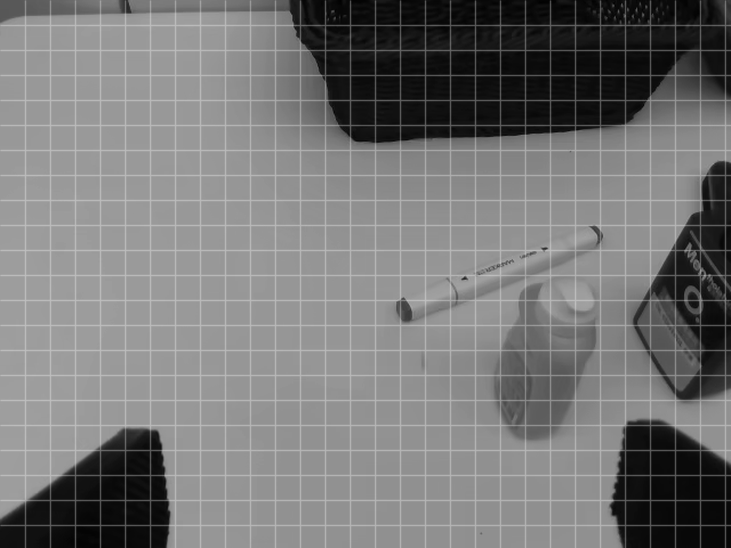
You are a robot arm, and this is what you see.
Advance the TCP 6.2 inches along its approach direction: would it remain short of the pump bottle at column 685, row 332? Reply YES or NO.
YES
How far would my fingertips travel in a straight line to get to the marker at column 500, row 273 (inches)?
13.0 inches
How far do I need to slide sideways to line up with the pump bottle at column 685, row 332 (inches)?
Right: 6.6 inches
